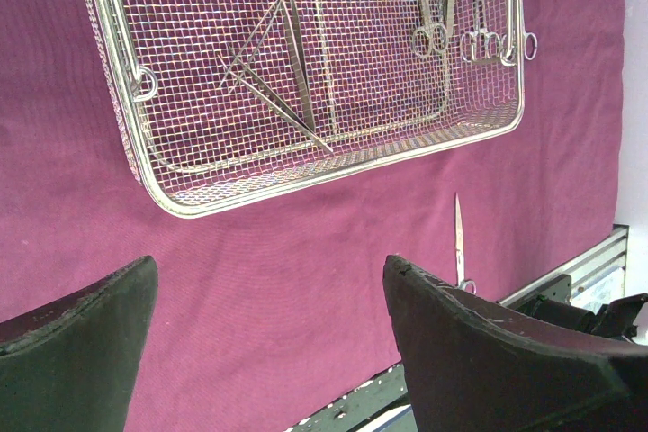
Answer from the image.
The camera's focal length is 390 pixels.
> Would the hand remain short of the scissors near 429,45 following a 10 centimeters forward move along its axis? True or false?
True.
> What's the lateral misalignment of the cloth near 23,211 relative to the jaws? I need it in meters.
0.145 meters left.
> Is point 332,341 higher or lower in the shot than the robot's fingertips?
Lower.
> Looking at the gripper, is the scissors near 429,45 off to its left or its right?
Right.
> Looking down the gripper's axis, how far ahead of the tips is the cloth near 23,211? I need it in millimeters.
65 millimeters.
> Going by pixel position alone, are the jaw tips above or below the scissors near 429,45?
Below.
